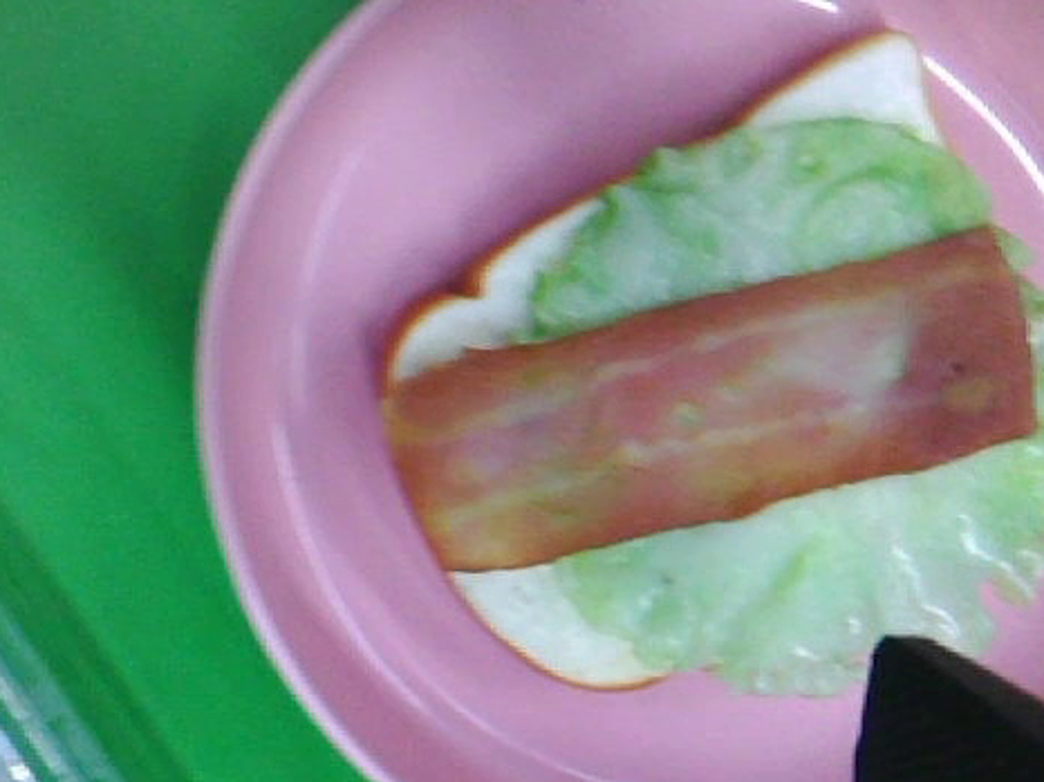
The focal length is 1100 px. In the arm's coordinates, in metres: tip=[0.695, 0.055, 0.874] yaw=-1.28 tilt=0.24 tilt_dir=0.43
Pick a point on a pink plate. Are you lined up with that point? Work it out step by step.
Pink plate: at (511, 75)
Where the gripper would land: (423, 511)
Error right in the image ≈ 0.017 m
Error up in the image ≈ 0.092 m
Image right, in the arm's axes = (cos(yaw), sin(yaw)) = (cos(-1.28), sin(-1.28)) = (0.287, -0.958)
Image up, in the arm's axes = (-sin(yaw), cos(yaw)) = (0.958, 0.287)
Move = error right · image right + error up · image up = 0.017 · (0.287, -0.958) + 0.092 · (0.958, 0.287) = (0.093, 0.010) m
New position = tip + move = (0.695, 0.055) + (0.093, 0.010) = (0.788, 0.065) m
Distance to move = √(0.093² + 0.010²) = 0.094 m
Lined up (within 0.02 m)? 0.094 ≥ 0.02, so no
